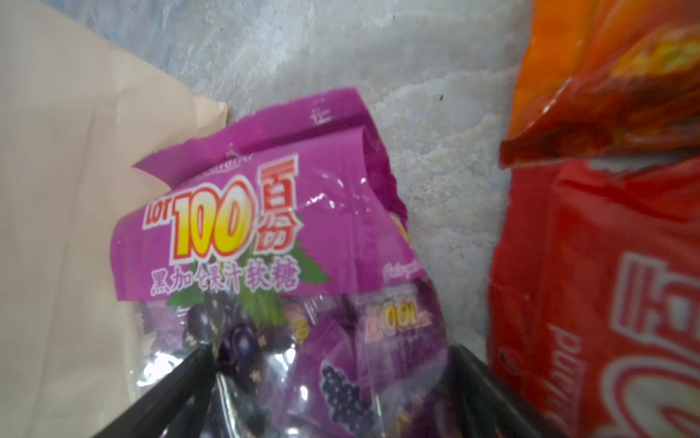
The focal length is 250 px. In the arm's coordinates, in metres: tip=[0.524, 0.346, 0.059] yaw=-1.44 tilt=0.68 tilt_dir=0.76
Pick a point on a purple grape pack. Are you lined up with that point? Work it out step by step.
Purple grape pack: at (265, 227)
Spot straight below the gripper: (336, 359)
Error right in the image ≈ -0.015 m
Error up in the image ≈ 0.046 m
Image right, in the arm's axes = (cos(yaw), sin(yaw)) = (cos(-1.44), sin(-1.44)) = (0.130, -0.991)
Image up, in the arm's axes = (-sin(yaw), cos(yaw)) = (0.991, 0.130)
Move = error right * image right + error up * image up = -0.015 * (0.130, -0.991) + 0.046 * (0.991, 0.130) = (0.044, 0.021) m
New position = tip + move = (0.524, 0.346) + (0.044, 0.021) = (0.568, 0.367) m
Distance to move = sqrt(0.044^2 + 0.021^2) = 0.049 m
Lined up (within 0.02 m)? 0.049 >= 0.02, so no
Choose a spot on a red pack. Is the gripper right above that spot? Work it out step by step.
Red pack: at (606, 303)
Spot straight below the gripper: (336, 359)
Error right in the image ≈ 0.074 m
Error up in the image ≈ 0.030 m
Image right, in the arm's axes = (cos(yaw), sin(yaw)) = (cos(-1.44), sin(-1.44)) = (0.130, -0.991)
Image up, in the arm's axes = (-sin(yaw), cos(yaw)) = (0.991, 0.130)
Move = error right * image right + error up * image up = 0.074 * (0.130, -0.991) + 0.030 * (0.991, 0.130) = (0.039, -0.069) m
New position = tip + move = (0.524, 0.346) + (0.039, -0.069) = (0.563, 0.277) m
Distance to move = sqrt(0.039^2 + (-0.069)^2) = 0.079 m
Lined up (within 0.02 m)? 0.079 >= 0.02, so no
